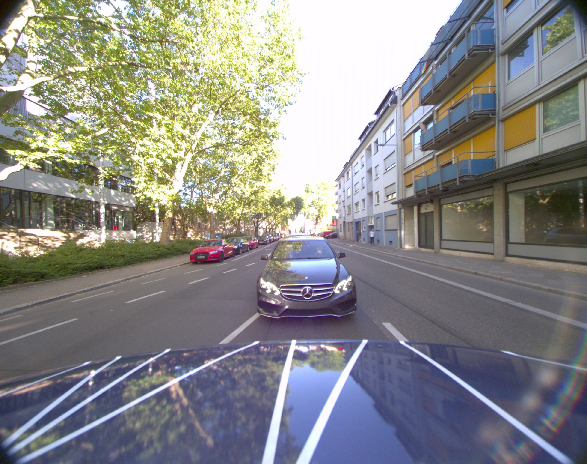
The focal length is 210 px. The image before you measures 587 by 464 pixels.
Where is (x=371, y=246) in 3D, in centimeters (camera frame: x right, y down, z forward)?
(796, 153, 2119)

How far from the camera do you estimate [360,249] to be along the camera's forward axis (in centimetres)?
2108

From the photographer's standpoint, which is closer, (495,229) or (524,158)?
(524,158)

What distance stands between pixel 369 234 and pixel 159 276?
19524 mm

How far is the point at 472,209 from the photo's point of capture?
12708mm

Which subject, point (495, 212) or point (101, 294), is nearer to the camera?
point (101, 294)

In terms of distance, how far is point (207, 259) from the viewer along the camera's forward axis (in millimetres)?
11796

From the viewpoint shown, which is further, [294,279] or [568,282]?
[568,282]

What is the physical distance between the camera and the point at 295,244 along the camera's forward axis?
5.67m

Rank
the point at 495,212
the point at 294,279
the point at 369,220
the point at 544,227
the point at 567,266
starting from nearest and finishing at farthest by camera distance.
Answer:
the point at 294,279, the point at 567,266, the point at 495,212, the point at 544,227, the point at 369,220

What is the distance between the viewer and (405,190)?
16825mm

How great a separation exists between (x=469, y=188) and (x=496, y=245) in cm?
298

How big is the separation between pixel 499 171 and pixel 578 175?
74.3 inches

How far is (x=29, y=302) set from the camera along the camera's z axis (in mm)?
5812

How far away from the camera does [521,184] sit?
811cm

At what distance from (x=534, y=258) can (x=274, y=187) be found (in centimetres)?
2797

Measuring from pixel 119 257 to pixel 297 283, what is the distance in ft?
37.7

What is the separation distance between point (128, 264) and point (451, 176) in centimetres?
1643

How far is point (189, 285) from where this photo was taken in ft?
24.1

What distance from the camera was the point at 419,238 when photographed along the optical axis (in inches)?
586

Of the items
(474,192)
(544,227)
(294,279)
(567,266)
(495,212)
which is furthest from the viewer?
(544,227)

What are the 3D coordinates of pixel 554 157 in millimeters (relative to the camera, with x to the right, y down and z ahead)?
(7780, -2207, 6240)

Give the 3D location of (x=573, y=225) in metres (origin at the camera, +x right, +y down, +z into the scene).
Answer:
(16.98, -0.38, 12.61)
